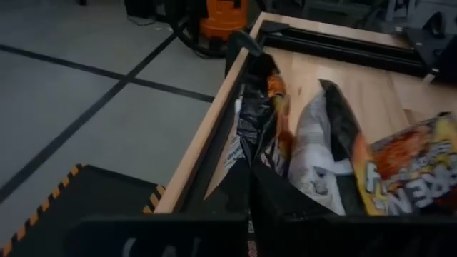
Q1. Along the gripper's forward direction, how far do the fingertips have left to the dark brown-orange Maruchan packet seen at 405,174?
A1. 40 millimeters more.

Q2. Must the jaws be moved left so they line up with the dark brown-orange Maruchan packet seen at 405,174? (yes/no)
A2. no

